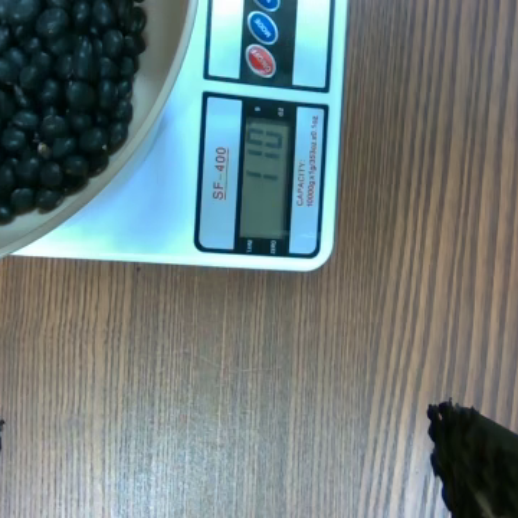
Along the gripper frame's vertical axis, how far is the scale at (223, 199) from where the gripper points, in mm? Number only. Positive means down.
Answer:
-7
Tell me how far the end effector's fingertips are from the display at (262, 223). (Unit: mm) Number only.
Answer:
120
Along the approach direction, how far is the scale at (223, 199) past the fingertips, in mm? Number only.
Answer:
120
